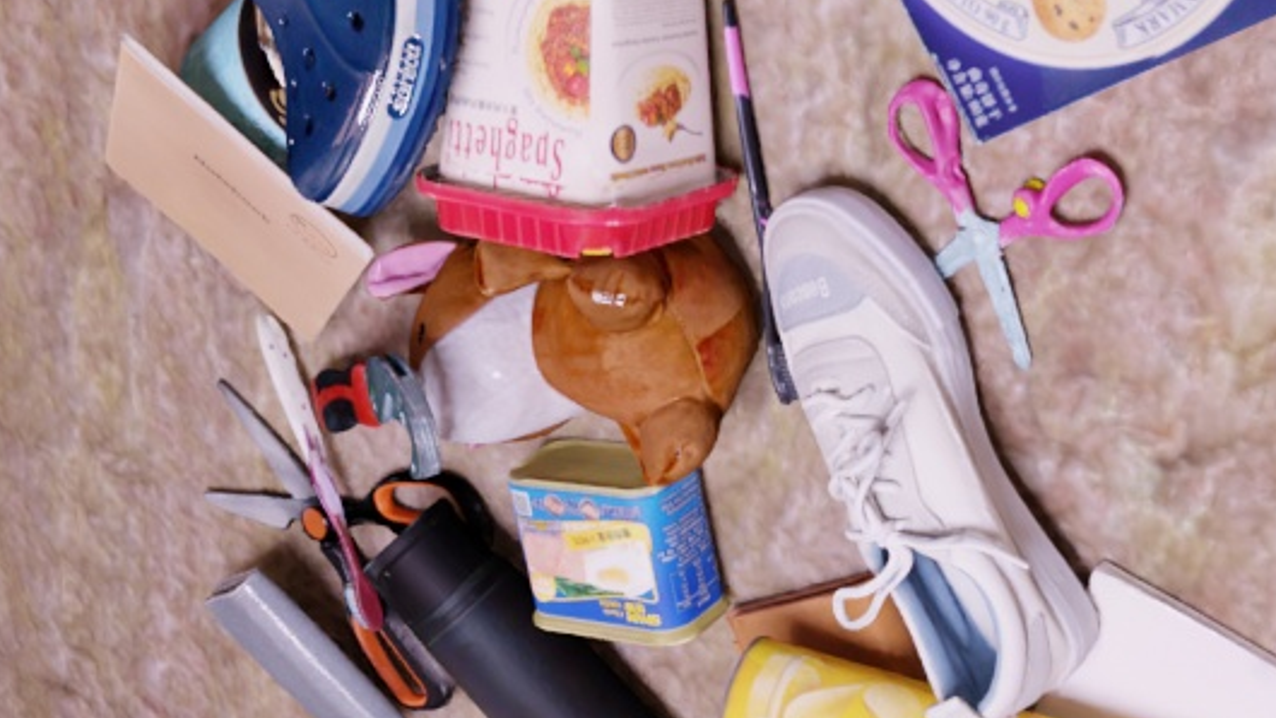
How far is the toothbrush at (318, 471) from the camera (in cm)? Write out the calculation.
Edge pixels: (265, 312), (374, 630)
Physical span across the view ≈ 18.5 cm
Span in pixels = √((374 − 265)² + (630 − 312)²) = 336 px
Focal length ≈ 2210 px
Depth = focal length × physical span / span in pixels = 2210 × 18.5 / 336 = 121.7 cm
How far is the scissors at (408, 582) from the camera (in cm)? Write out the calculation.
Edge pixels: (381, 354), (381, 717)
Physical span across the view ≈ 21.6 cm
Span in pixels = 717 − 354 = 363 px
Depth = focal length × physical span / span in pixels = 2210 × 21.6 / 363 = 131.5 cm
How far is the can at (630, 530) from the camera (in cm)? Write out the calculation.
Edge pixels: (520, 544), (716, 544)
Physical span across the view ≈ 9.7 cm
Span in pixels = 716 − 520 = 196 px
Depth = focal length × physical span / span in pixels = 2210 × 9.7 / 196 = 109.4 cm
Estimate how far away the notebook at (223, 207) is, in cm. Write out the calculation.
Edge pixels: (112, 91), (347, 297)
Physical span across the view ≈ 15.4 cm
Span in pixels = √((347 − 112)² + (297 − 91)²) = 313 px
Depth = focal length × physical span / span in pixels = 2210 × 15.4 / 313 = 108.7 cm
